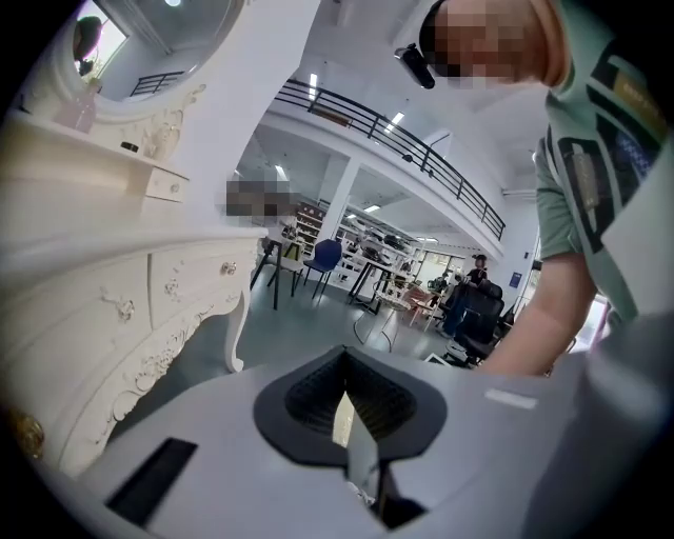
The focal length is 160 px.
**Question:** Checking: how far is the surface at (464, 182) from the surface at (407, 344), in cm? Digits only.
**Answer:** 448

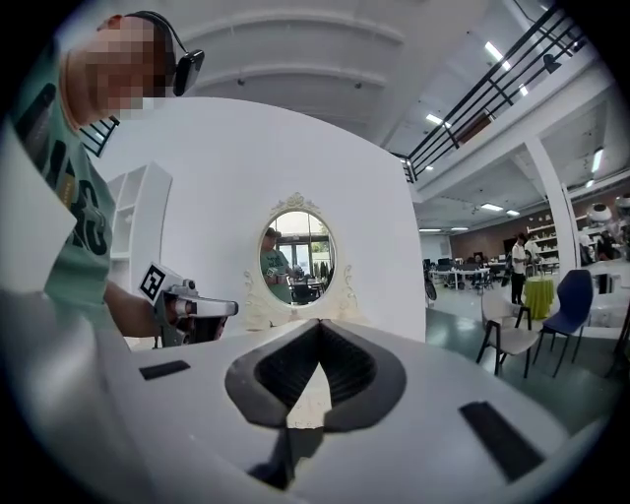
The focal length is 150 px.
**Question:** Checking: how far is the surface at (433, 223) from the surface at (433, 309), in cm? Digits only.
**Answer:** 375

